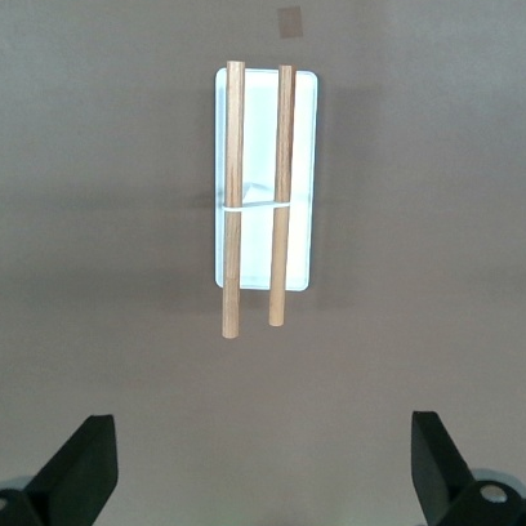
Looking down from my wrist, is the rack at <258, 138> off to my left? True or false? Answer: true
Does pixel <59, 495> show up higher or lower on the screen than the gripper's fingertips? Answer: lower
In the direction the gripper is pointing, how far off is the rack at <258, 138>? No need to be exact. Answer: 37 centimetres
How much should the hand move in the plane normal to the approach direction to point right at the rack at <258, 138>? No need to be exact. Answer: 3 centimetres left and 13 centimetres up
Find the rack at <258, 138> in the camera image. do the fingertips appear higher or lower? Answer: lower
